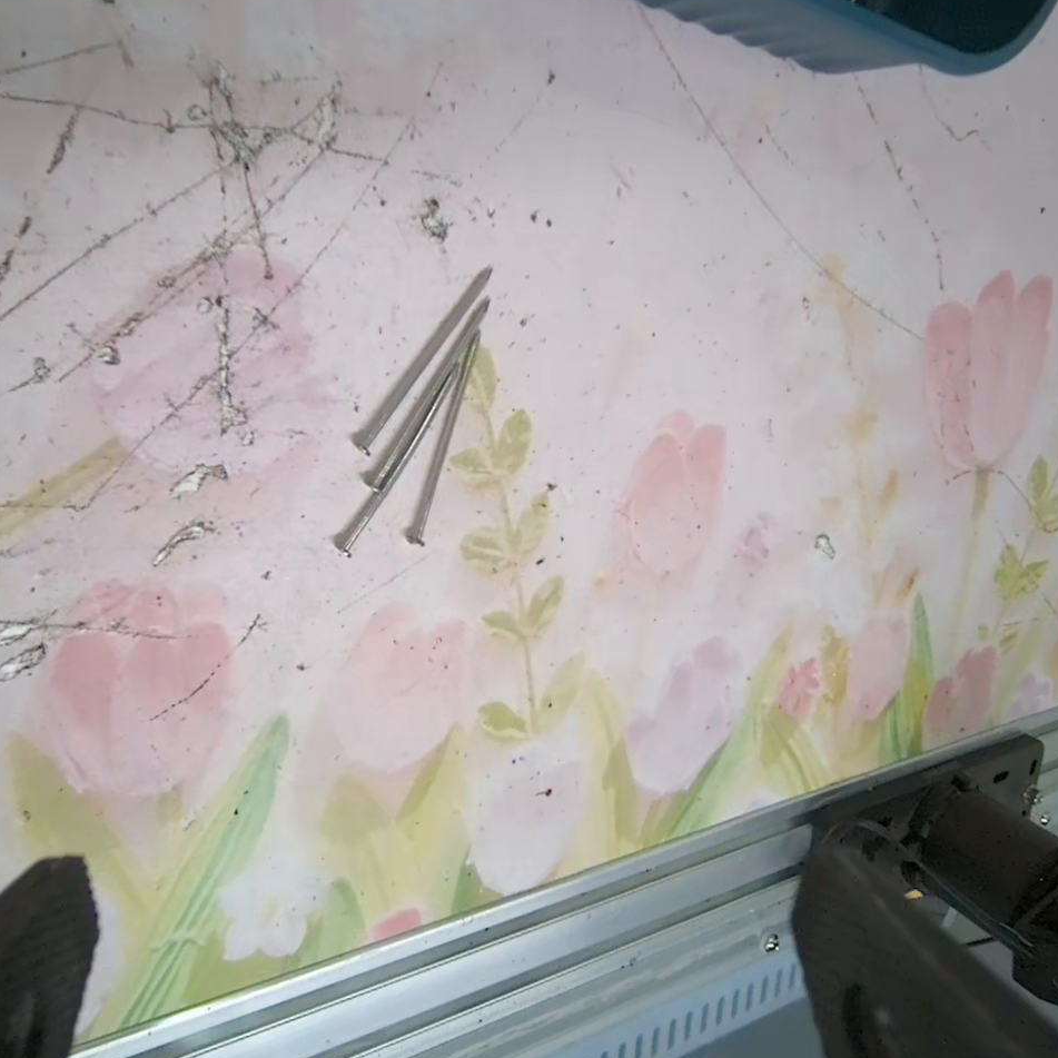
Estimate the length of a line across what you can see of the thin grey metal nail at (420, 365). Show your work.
Real size ≈ 7.3 cm
Opposite edges: (357, 447), (490, 276)
Size in the image = sqrt((490 - 357)^2 + (447 - 276)^2) = 217 px
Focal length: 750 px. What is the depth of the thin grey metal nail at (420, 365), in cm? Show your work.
Distance = focal length * real size / size in the image = 750 * 7.3 / 217 = 25.2 cm
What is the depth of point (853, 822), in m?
0.411
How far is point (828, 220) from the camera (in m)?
0.325
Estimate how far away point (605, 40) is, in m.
0.263
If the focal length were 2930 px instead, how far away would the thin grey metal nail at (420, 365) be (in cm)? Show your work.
Distance = focal length * real size / size in the image = 2930 * 7.3 / 217 = 98.6 cm
